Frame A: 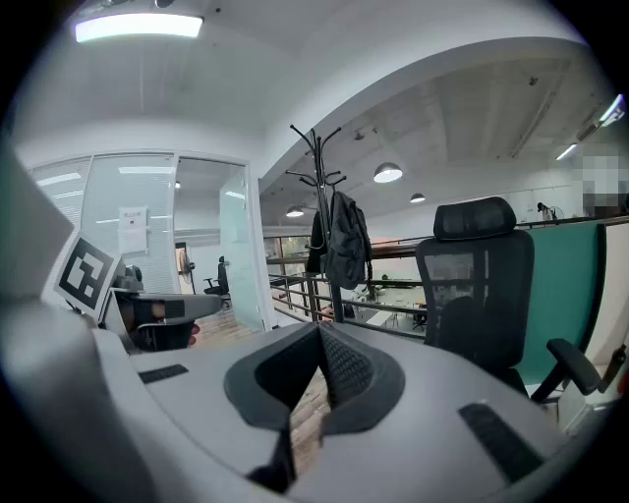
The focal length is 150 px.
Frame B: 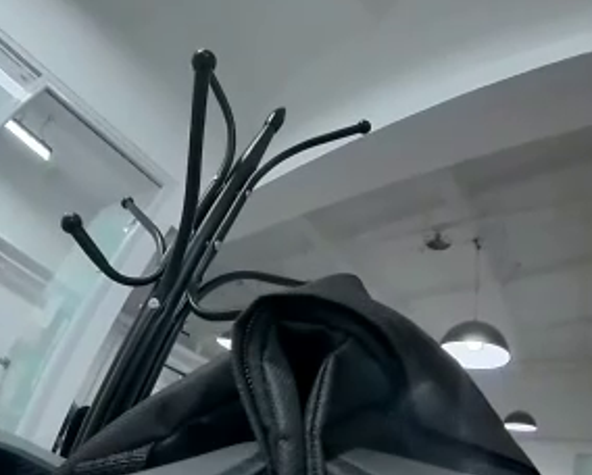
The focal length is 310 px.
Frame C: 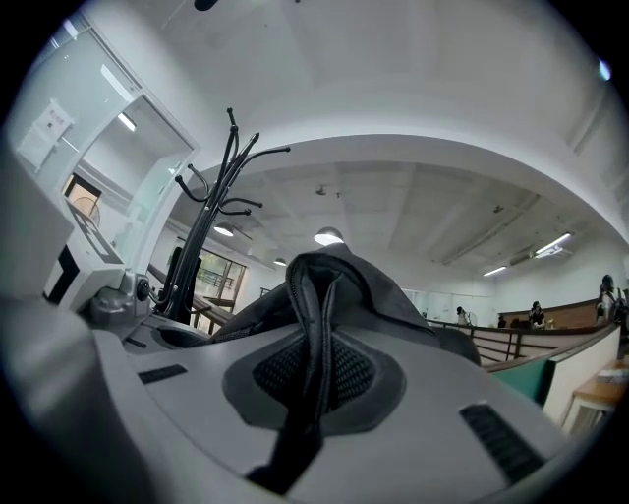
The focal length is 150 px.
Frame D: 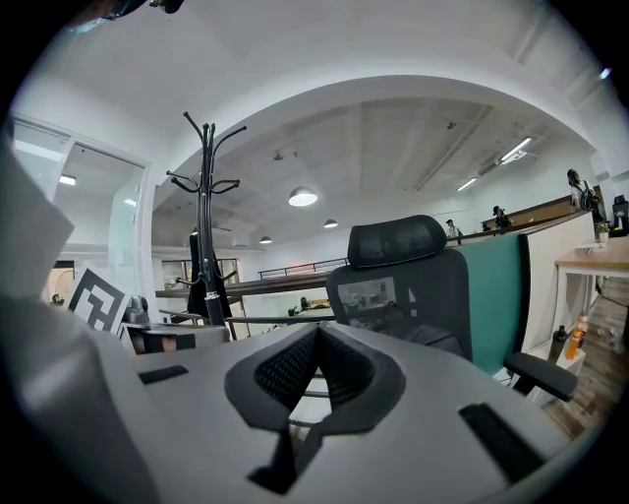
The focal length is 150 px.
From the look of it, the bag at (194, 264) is 45 cm from the camera.
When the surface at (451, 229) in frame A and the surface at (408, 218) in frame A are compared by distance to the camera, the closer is the surface at (451, 229) in frame A.
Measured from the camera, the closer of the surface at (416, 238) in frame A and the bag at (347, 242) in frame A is the bag at (347, 242) in frame A.
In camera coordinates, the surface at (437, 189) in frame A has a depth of 398 cm.
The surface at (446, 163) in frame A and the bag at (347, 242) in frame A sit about 527 cm from each other.
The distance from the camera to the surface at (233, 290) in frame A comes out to 229 cm.
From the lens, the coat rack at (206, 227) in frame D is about 45 cm away.
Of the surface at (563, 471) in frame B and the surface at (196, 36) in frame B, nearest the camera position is the surface at (196, 36) in frame B.
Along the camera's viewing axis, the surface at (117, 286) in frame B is 146 cm out.
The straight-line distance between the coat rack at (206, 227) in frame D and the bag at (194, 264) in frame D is 15 cm.
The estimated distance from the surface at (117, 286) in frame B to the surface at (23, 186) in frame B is 289 cm.
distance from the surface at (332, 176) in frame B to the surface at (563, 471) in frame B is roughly 534 cm
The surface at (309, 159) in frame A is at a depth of 334 cm.
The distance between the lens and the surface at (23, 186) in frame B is 304 cm.
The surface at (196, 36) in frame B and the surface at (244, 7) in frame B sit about 44 cm from each other.
